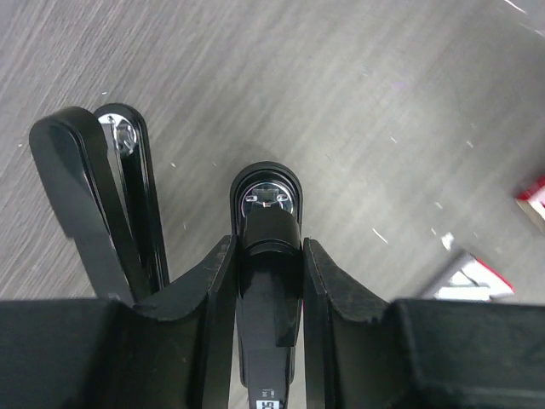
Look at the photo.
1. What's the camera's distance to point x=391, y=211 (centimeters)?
23.0 centimetres
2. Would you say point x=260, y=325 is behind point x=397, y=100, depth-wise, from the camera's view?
No
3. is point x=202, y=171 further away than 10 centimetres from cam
Yes
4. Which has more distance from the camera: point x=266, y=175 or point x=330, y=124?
Point x=330, y=124
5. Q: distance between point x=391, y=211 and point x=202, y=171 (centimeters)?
13.2 centimetres
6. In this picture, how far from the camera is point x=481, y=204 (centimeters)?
22.8 centimetres
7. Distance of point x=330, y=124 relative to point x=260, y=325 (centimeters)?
13.5 centimetres
